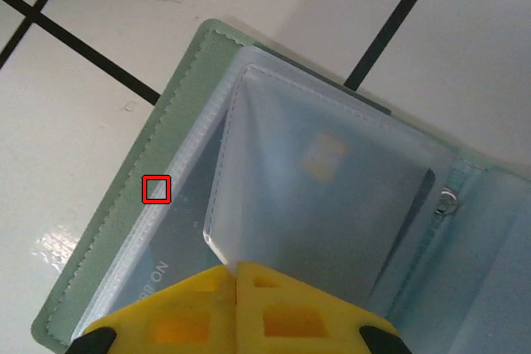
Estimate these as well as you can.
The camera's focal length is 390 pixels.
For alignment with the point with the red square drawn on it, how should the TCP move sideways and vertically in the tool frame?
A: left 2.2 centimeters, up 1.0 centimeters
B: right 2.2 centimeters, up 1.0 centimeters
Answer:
A
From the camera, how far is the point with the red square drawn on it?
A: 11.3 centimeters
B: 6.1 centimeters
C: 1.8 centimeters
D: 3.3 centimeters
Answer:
A
